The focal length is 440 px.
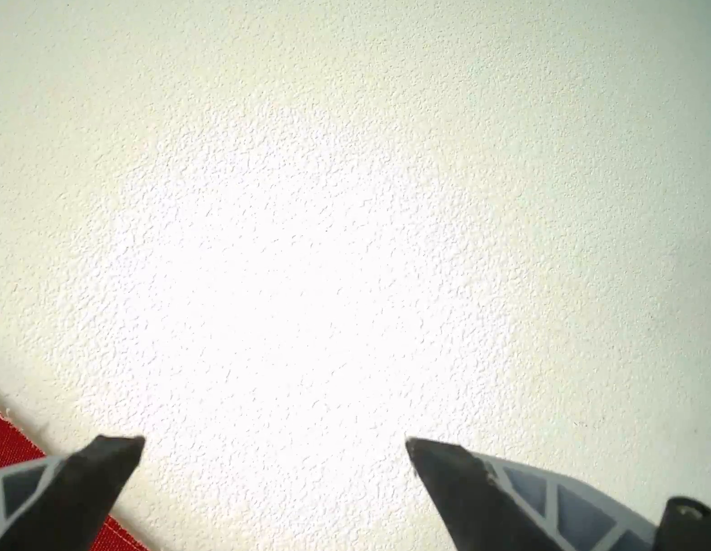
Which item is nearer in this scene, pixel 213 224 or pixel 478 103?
pixel 213 224

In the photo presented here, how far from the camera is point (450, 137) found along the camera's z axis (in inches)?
14.23

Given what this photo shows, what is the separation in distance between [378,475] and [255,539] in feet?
0.30

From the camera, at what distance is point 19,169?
27.4 cm

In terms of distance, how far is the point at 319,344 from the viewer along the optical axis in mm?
294

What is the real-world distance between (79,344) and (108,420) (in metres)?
0.05

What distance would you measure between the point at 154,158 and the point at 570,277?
1.059ft

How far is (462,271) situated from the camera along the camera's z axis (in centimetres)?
33.3

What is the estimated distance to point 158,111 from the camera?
0.31m

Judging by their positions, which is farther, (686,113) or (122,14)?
(686,113)

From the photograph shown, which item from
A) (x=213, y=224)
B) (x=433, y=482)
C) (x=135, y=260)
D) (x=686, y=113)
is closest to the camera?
(x=433, y=482)

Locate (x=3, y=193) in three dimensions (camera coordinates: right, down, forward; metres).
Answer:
(-0.244, -0.064, 0.267)

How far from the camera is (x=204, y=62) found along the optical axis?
12.98 inches

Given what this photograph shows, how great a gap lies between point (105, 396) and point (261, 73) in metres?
0.26

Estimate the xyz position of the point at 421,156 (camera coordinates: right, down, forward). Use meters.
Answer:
(0.051, -0.090, 0.350)

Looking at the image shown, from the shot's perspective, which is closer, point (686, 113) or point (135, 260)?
point (135, 260)

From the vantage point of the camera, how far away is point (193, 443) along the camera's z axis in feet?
0.84

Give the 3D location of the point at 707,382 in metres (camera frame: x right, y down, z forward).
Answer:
(0.308, 0.085, 0.365)

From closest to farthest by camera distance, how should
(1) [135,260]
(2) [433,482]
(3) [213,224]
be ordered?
(2) [433,482], (1) [135,260], (3) [213,224]

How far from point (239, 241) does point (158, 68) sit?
0.502 feet

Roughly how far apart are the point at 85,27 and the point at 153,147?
129 millimetres

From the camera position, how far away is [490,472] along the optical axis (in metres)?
0.09

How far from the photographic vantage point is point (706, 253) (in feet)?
1.31
